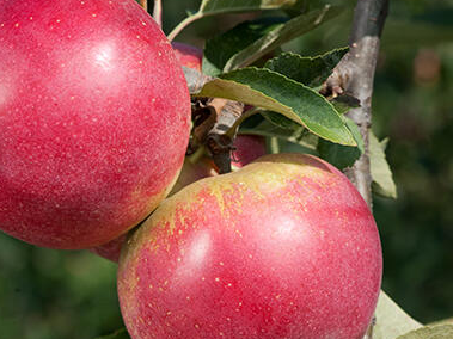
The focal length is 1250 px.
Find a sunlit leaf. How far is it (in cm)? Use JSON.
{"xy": [281, 100], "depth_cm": 33.8}
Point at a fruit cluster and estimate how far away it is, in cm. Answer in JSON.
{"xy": [111, 172], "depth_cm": 33.3}
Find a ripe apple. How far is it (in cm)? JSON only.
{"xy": [60, 110], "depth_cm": 32.6}
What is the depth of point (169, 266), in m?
0.346
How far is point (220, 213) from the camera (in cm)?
34.5
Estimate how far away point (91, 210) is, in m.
0.338
